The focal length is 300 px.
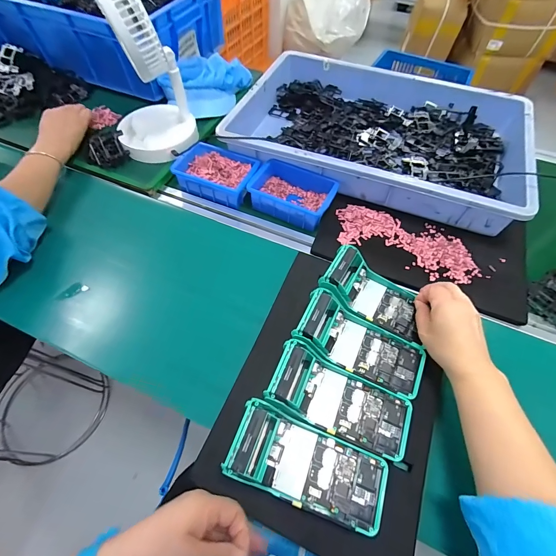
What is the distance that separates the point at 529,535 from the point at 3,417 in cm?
137.3

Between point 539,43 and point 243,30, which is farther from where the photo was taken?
point 539,43

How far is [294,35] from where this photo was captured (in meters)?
1.294

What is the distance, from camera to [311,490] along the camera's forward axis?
1.080 ft

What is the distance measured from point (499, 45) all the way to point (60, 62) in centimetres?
203.6

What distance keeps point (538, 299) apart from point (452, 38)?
1.892 m

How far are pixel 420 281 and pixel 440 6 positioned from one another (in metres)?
1.978

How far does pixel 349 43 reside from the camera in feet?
4.074

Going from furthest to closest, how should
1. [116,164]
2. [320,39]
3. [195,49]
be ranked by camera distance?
[320,39]
[195,49]
[116,164]

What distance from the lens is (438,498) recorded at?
13.23 inches

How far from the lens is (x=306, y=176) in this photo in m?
0.582

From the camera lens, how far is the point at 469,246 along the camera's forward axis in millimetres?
528

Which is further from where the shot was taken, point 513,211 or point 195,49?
point 195,49

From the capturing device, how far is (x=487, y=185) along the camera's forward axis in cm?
57.9

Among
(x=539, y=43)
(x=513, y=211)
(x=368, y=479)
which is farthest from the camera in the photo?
(x=539, y=43)

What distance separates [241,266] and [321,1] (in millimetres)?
1110

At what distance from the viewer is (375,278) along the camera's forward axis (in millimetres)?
465

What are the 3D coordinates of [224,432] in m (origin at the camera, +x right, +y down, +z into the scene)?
(-0.065, 0.186, 0.365)

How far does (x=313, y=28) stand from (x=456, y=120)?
2.903 feet

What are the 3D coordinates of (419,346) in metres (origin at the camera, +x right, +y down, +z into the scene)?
(0.192, 0.093, 0.411)

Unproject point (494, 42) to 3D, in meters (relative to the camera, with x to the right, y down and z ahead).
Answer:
(1.151, -1.251, 1.611)

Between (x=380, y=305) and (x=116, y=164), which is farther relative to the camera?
(x=116, y=164)

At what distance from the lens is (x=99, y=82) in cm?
69.8
